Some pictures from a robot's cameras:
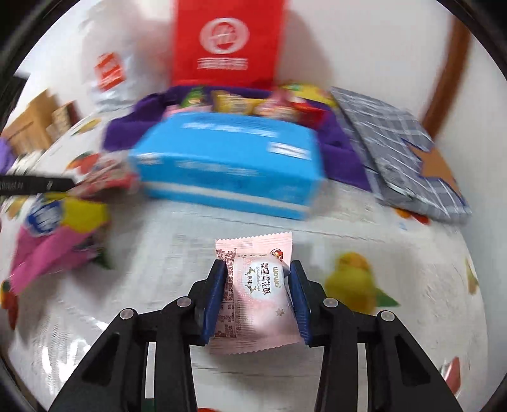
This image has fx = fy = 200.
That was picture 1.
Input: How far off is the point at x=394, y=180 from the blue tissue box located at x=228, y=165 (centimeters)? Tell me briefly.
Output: Roughly 18.2 cm in a straight line.
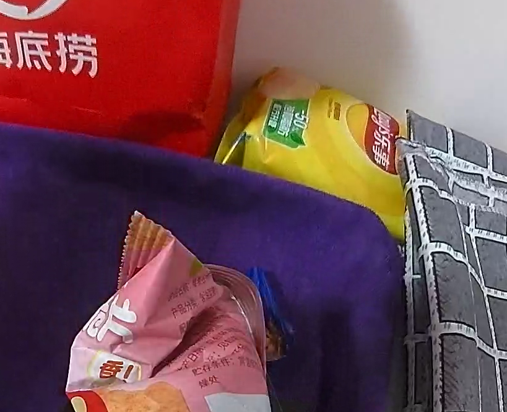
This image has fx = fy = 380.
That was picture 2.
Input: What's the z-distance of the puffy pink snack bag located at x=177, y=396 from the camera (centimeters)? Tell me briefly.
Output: Roughly 6.6 cm from the viewpoint.
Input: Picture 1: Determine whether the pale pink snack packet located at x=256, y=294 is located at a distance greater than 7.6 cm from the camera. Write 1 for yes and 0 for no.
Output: 1
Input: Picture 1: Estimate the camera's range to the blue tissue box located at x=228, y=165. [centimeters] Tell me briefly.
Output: The depth is 13.3 cm.
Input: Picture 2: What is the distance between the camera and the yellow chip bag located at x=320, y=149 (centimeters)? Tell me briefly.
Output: I'd say 24.6 cm.
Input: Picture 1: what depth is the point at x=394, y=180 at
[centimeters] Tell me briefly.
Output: It's roughly 18.0 cm from the lens.
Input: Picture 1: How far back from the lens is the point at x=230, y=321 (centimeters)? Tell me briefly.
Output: It's about 9.3 cm away.
